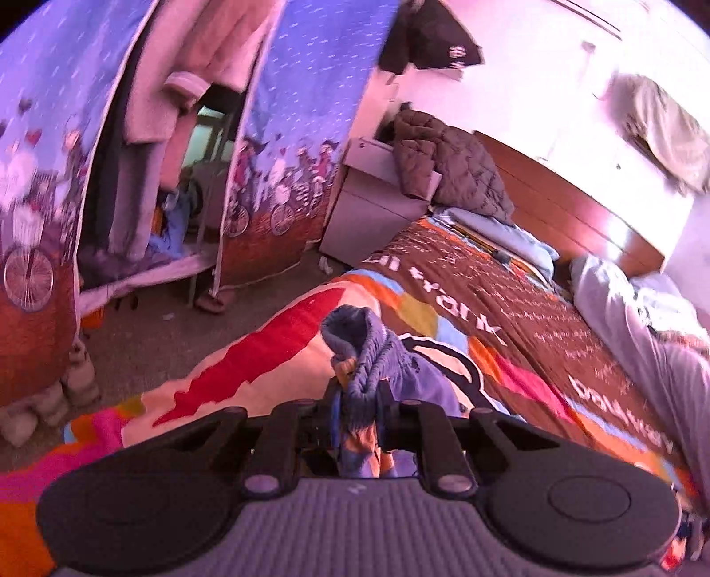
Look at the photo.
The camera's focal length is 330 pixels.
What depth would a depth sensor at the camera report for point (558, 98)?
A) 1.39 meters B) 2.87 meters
A)
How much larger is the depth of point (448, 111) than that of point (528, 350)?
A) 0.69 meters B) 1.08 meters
B)
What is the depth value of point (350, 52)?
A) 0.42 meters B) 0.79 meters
B)
